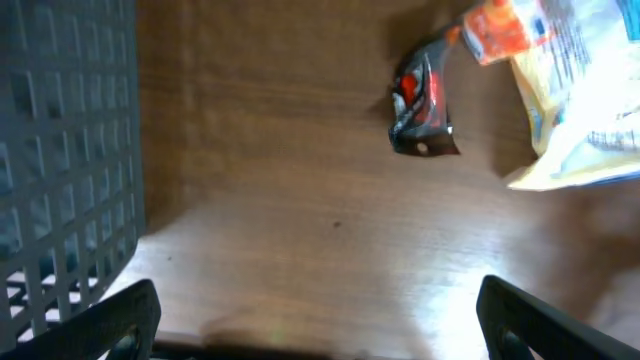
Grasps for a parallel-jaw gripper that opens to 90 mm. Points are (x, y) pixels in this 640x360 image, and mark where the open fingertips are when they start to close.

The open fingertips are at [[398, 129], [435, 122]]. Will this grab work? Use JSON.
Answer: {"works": false, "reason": "too_narrow"}

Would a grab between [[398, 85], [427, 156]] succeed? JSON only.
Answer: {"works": false, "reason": "slips"}

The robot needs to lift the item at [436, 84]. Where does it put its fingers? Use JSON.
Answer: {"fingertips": [[381, 77], [460, 102]]}

